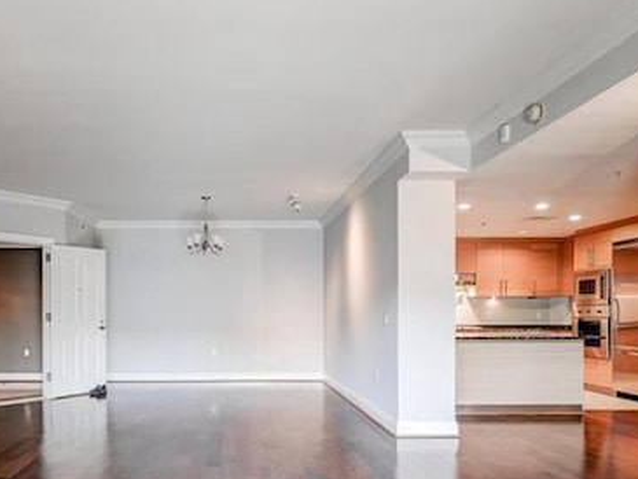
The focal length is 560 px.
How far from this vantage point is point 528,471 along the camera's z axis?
4.23m

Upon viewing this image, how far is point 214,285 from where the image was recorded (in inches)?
367

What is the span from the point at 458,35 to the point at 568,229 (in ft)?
22.0

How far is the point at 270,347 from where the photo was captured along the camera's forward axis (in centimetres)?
933

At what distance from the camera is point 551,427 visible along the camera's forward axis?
19.5ft

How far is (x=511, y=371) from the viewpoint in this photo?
21.9ft

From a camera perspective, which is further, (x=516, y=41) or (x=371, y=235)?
(x=371, y=235)

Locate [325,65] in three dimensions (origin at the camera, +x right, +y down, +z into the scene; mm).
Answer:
(21, -1070, 3700)

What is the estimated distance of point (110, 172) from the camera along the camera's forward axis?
20.0ft

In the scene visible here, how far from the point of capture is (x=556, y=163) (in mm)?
5088

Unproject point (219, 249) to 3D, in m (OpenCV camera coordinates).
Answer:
(-1.49, 0.15, 8.25)

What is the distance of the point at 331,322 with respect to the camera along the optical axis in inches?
347

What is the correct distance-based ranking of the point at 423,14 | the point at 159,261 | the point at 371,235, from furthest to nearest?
the point at 159,261 > the point at 371,235 > the point at 423,14

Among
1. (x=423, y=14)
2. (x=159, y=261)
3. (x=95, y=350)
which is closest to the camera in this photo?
(x=423, y=14)

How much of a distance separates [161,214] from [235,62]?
5432mm

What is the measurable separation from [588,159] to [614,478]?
2457 millimetres

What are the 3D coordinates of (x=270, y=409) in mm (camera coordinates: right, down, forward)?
(-588, 2026, 6510)

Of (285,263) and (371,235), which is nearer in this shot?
(371,235)

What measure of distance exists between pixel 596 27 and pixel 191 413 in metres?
5.07

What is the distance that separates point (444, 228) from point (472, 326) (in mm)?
5314

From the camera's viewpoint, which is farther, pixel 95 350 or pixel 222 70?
pixel 95 350

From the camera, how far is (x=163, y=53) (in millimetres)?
3386

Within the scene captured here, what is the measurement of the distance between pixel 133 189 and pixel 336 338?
3586mm
